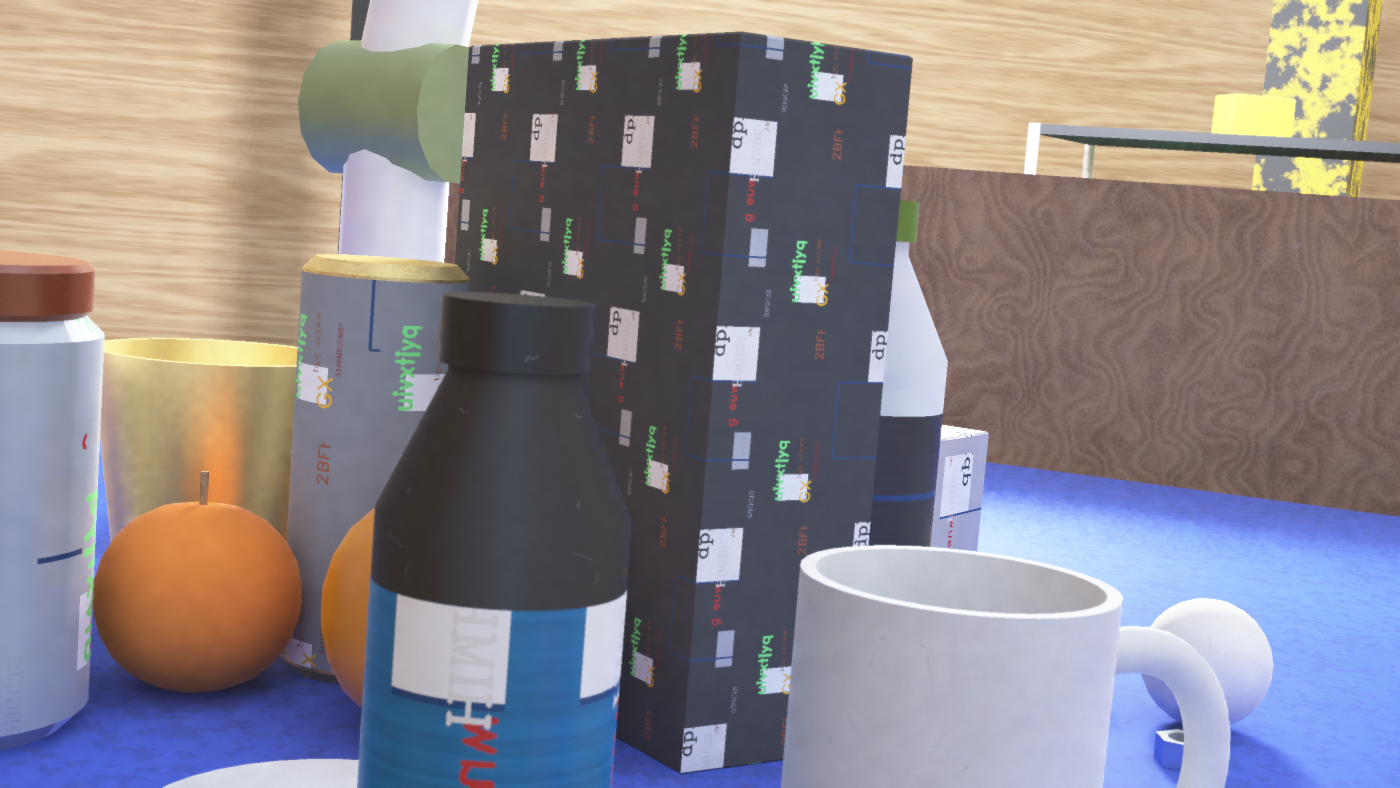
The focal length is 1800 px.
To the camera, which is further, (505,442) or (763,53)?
(763,53)

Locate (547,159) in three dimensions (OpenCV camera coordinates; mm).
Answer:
(-49, -75, 572)

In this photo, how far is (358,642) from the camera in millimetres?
493

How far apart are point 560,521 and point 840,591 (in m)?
0.057

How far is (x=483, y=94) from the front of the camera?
0.609 m

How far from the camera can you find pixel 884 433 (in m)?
0.562

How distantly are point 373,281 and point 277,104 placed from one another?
2912 millimetres

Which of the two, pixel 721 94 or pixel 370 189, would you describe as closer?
pixel 721 94

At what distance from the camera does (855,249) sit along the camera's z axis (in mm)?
517

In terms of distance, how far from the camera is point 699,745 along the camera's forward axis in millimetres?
510

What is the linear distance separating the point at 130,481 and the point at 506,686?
0.315m

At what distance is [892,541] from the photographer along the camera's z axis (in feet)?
1.863

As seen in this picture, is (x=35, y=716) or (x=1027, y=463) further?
(x=1027, y=463)

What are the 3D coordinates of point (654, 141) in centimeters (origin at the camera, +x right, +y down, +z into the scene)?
(-1.3, -7.3, 52.0)

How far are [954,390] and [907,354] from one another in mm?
666

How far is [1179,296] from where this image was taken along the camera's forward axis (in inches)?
45.64

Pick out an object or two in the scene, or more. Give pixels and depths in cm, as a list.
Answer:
- box [705, 328]: 49.8 cm

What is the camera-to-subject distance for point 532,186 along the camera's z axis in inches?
22.85
